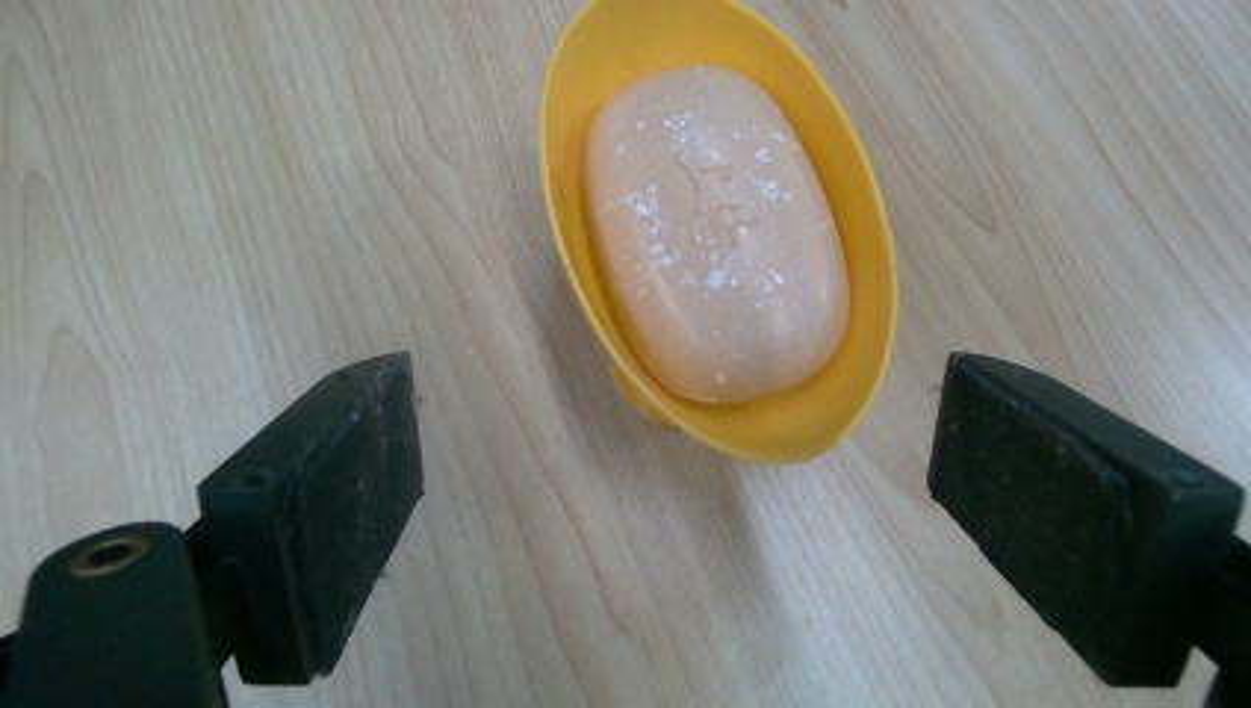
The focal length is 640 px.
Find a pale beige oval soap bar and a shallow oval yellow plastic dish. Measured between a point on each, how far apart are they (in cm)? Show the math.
Pale beige oval soap bar: at (706, 199), depth ≈ 15.0 cm
Shallow oval yellow plastic dish: at (632, 36), depth ≈ 16.9 cm
Difference across the image ≈ 5.0 cm
Depth difference = 16.9 - 15.0 = 1.9 cm
Straight-line distance = √(difference across the image² + depth difference²) = √(5.0² + 1.9²) = 5.3 cm
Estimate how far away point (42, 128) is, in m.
0.218
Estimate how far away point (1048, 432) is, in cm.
7.3
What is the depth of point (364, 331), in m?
0.196
